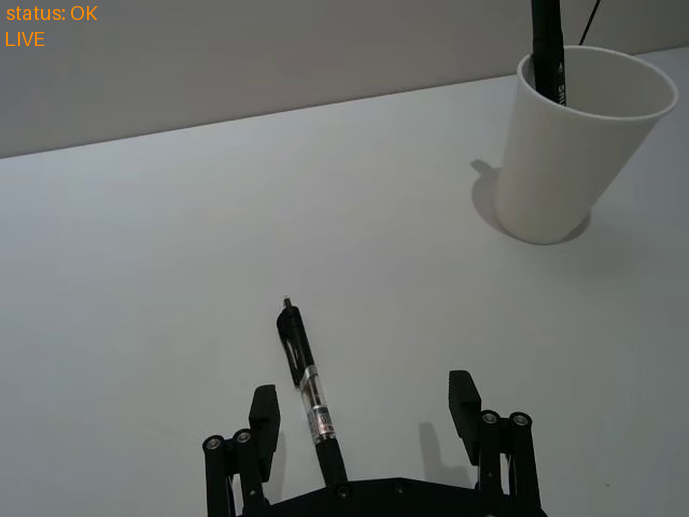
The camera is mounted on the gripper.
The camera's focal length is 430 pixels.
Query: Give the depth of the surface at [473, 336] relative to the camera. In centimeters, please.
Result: ~28.1 centimeters.
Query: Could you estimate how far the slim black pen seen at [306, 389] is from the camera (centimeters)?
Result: ~25.4 centimeters.
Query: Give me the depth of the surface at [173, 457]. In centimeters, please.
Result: ~23.2 centimeters.
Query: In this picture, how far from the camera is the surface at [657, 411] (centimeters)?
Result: ~25.6 centimeters.
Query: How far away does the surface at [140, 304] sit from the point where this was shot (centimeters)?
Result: ~29.2 centimeters.
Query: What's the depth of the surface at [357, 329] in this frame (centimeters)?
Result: ~28.2 centimeters.
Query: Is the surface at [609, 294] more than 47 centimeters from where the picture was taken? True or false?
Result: False.
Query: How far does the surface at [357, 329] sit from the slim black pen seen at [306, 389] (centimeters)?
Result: ~5.3 centimeters.
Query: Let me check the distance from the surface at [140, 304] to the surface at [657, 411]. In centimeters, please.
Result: ~34.0 centimeters.
